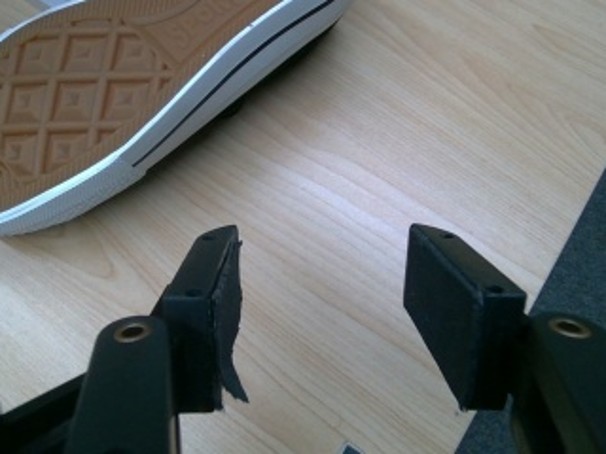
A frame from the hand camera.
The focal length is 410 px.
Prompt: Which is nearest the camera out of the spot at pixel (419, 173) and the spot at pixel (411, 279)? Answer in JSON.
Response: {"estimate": "spot at pixel (411, 279)"}

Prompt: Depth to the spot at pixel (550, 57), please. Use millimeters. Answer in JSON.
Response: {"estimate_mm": 273}

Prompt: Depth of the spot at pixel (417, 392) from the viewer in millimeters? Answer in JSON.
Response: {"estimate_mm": 198}

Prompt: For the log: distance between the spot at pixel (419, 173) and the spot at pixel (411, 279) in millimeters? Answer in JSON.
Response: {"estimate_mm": 144}

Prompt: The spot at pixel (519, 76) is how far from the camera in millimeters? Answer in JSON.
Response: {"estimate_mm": 267}

